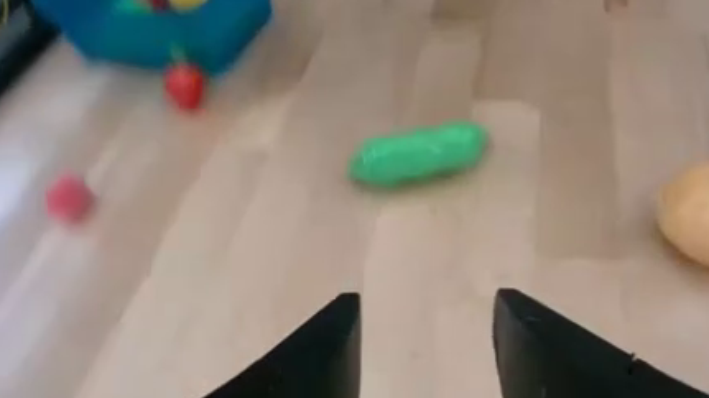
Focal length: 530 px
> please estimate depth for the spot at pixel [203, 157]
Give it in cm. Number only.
39.9
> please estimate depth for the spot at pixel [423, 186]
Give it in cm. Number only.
34.5
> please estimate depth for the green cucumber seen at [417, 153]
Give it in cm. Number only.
32.9
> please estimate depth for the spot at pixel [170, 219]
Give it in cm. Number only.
36.0
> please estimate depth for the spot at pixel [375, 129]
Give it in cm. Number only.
39.0
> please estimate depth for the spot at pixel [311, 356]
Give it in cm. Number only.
7.6
